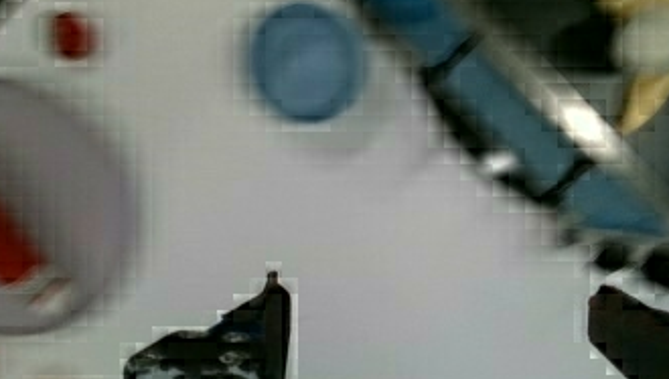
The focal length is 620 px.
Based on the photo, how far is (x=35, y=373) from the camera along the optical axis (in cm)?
56.6

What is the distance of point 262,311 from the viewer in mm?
137

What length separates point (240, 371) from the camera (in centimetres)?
10.9

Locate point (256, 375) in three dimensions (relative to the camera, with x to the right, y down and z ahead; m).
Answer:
(-0.014, 0.033, 0.111)

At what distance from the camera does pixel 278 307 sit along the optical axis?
137mm

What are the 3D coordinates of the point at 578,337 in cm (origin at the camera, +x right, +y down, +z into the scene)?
(21.8, 13.2, 56.8)

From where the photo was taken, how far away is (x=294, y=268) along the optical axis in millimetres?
569

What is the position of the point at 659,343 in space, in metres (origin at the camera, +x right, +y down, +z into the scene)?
(0.071, 0.034, 0.140)

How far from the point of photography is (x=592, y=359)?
0.568m

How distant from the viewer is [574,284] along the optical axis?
569 mm

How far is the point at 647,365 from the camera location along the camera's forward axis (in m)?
0.145

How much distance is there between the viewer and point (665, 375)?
0.138 meters
